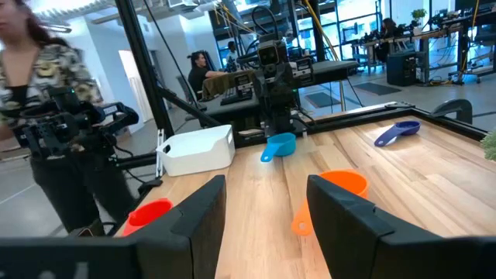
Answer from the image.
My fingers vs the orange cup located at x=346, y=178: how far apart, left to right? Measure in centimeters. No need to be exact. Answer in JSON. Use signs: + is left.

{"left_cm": -15}

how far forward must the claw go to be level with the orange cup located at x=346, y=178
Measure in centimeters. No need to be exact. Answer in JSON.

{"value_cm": 25}

